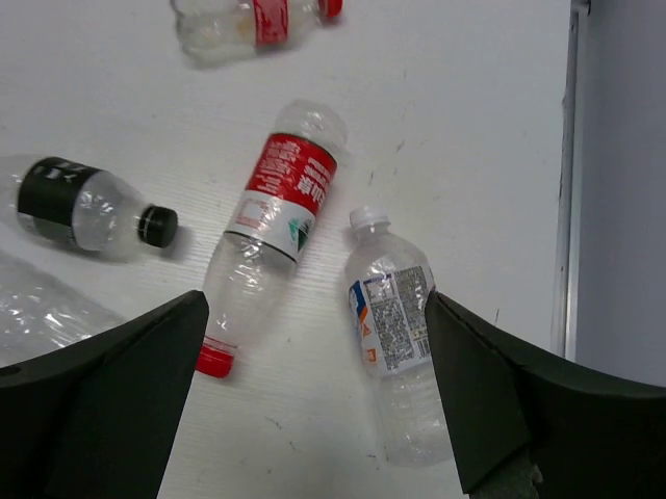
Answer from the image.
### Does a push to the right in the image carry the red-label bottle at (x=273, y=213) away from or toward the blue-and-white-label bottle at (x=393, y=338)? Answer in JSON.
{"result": "toward"}

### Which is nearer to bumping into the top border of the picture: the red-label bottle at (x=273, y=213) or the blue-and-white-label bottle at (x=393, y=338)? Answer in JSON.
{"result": "the red-label bottle"}

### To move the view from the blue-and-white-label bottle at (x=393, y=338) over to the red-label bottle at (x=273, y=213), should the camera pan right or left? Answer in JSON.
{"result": "left"}

